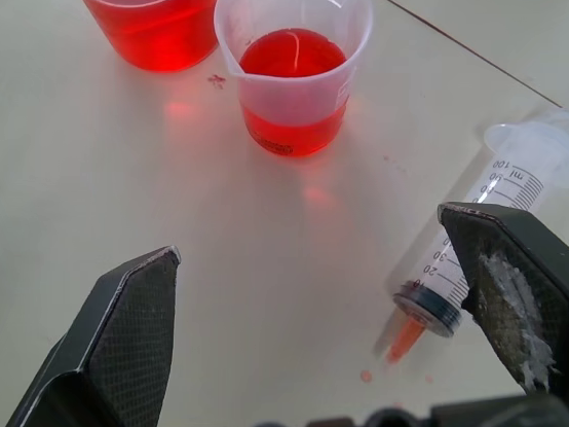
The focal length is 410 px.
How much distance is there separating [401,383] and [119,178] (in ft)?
0.701

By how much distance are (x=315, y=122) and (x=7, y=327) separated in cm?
21.8

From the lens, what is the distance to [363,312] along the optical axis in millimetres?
240

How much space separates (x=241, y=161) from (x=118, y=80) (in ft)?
0.356

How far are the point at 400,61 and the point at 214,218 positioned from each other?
17.9 centimetres

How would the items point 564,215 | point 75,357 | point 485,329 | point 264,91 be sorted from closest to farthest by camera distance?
point 75,357
point 485,329
point 264,91
point 564,215

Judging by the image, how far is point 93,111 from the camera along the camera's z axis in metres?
0.275

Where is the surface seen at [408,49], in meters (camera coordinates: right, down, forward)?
(0.092, -0.122, 0.304)

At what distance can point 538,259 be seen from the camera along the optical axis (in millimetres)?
66

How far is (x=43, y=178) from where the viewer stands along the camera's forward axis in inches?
10.22

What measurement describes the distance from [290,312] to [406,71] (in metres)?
0.192

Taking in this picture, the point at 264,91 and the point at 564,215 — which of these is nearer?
the point at 264,91

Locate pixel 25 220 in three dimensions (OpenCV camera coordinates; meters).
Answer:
(-0.166, 0.005, 0.251)

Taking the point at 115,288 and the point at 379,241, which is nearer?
the point at 115,288

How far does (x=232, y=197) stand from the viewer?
0.852ft

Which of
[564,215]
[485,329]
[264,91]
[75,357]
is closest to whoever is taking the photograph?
[75,357]

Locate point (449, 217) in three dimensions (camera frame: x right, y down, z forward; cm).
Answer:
(3.9, 0.1, 9.6)

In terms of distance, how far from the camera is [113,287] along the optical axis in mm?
72

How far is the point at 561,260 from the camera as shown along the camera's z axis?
0.065 m

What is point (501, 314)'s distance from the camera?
0.076 metres

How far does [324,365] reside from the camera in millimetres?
230

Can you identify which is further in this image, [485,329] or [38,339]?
[38,339]

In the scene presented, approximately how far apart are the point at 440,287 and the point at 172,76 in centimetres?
22.4
